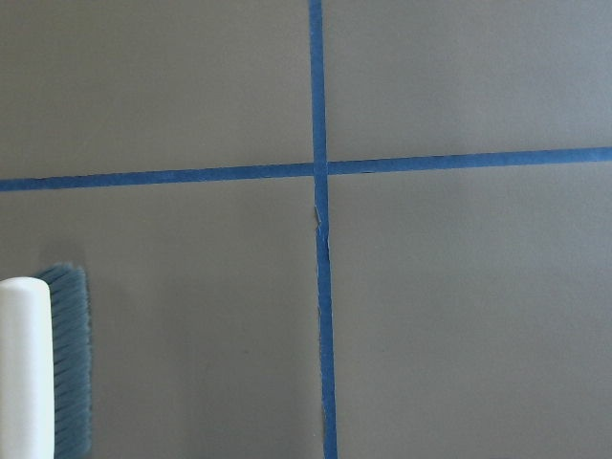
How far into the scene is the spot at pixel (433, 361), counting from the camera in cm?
32.8 centimeters
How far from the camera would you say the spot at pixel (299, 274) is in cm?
33.9 centimeters
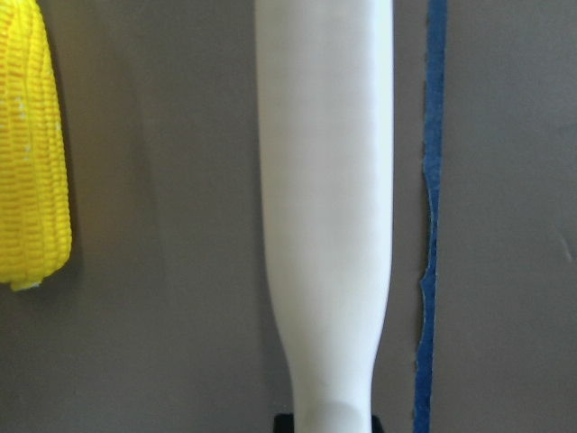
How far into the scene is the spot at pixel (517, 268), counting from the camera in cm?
24.3 centimeters
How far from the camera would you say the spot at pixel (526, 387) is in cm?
25.5 centimeters
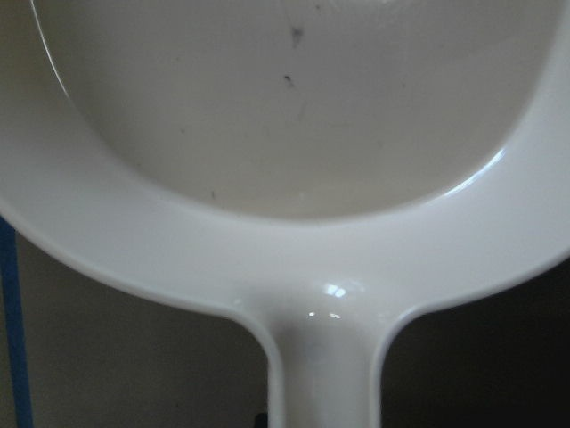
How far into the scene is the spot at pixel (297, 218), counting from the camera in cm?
16.8 centimeters
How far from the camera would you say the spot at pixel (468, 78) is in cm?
15.8 centimeters
